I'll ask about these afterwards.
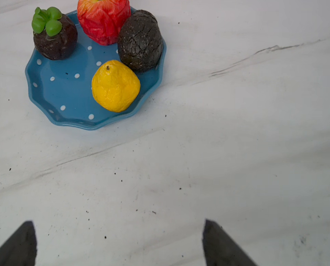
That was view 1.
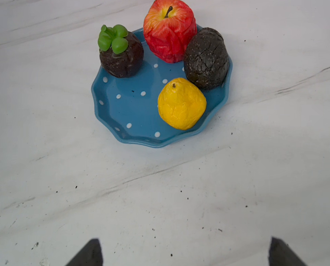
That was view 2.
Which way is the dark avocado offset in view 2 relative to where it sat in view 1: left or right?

Right

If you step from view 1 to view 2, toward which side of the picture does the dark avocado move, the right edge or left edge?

Right edge

